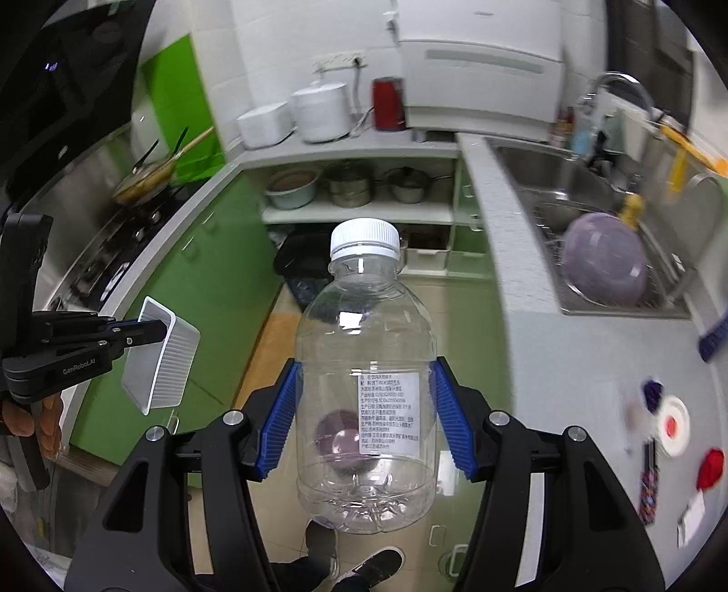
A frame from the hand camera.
I want to know how far point (308,391) is from the camera. Report lengths in centimetres.
Answer:
10.1
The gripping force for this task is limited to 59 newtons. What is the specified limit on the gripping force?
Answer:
59 newtons
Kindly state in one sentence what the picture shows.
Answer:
The picture shows a gripper holding a clear, white-capped bottle in a kitchen with green cabinets.
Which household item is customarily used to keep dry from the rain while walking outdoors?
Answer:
An umbrella
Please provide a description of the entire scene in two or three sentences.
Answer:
The photograph shows a kitchen with green cabinets, pale countertops, a stove on the left and a metal sink on the right. In the foreground, a gripper with blue pads holds a clear bottle with a white cap, while a second gripper at the left holds a white tray-like container. Pots stand on a shelf at the back, and a person's shoes are visible at the bottom.
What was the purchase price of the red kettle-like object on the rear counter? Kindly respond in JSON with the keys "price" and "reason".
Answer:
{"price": null, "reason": "The purchase price cannot be determined from the photograph."}
